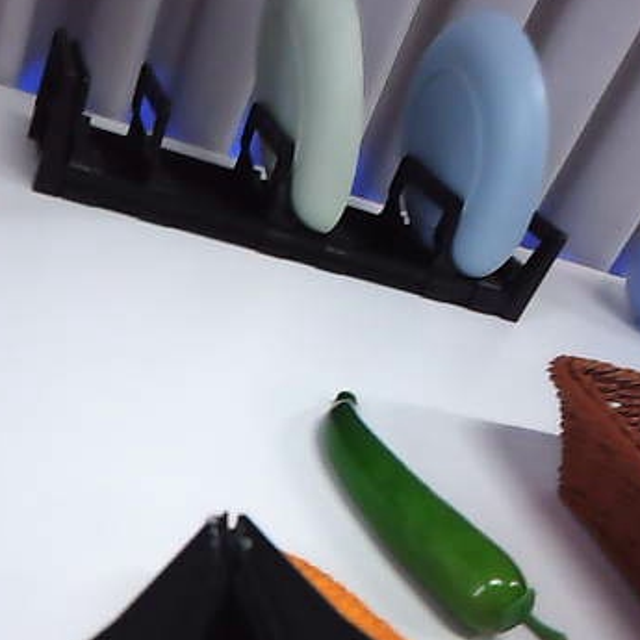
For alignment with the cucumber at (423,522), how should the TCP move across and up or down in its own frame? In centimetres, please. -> It's 8.0 centimetres right and 10.6 centimetres down in the gripper's frame.
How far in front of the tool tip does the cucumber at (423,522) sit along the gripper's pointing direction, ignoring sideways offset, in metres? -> Looks like 0.187 metres.
